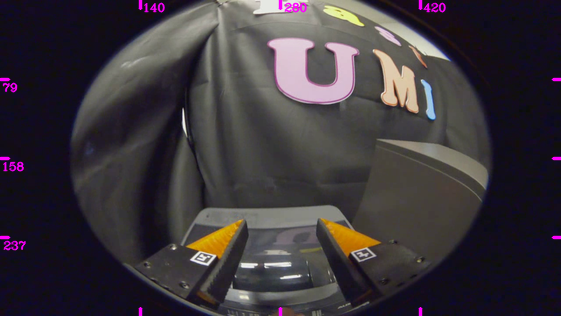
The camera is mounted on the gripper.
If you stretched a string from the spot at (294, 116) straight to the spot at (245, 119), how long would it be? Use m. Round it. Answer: ~0.15 meters
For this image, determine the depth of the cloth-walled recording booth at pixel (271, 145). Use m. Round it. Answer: ~0.46 meters
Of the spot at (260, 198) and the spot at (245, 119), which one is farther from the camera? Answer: The spot at (260, 198)
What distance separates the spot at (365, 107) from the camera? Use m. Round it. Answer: ~0.41 meters
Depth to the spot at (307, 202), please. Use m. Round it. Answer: ~0.54 meters
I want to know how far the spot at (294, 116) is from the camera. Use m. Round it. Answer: ~0.43 meters
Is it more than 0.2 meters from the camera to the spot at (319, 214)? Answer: Yes
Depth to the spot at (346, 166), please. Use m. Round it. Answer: ~0.50 meters
